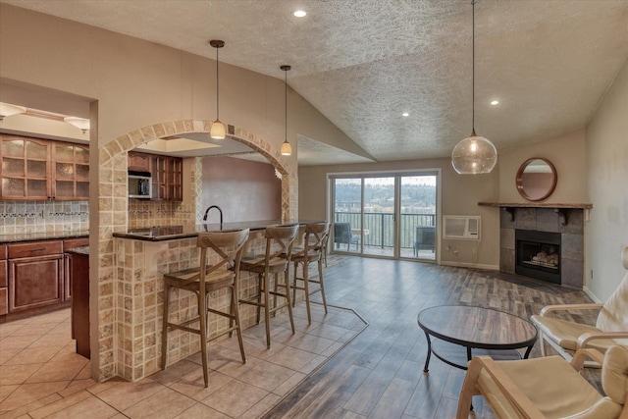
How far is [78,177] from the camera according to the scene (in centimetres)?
454

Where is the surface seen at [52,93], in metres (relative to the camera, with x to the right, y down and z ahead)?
(-1.78, -0.79, 2.23)

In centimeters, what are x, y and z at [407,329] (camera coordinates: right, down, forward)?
(98, 125, 343)

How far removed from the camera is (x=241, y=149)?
191 inches

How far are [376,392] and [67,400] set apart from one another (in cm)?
210

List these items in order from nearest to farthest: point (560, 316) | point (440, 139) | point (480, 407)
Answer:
point (480, 407), point (560, 316), point (440, 139)

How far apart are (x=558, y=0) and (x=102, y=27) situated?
328 centimetres

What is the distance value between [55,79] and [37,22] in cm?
35

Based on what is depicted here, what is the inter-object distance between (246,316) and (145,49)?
8.70 ft

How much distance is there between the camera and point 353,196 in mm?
8008

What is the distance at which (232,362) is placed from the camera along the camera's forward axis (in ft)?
8.93

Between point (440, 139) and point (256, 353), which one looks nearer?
point (256, 353)

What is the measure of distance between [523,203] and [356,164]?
3487 millimetres

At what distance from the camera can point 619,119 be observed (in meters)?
3.49

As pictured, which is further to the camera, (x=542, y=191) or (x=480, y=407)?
(x=542, y=191)

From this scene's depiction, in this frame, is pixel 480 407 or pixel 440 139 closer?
pixel 480 407

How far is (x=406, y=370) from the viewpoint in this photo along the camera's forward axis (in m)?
2.61

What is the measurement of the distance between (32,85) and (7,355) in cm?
235

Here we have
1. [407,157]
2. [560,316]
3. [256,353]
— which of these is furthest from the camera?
[407,157]

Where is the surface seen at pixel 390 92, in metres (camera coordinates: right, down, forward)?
(0.96, -1.48, 4.16)

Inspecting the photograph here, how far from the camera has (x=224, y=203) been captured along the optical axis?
6.66 meters

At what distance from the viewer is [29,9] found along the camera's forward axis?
2.02 metres

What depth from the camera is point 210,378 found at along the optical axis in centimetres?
248
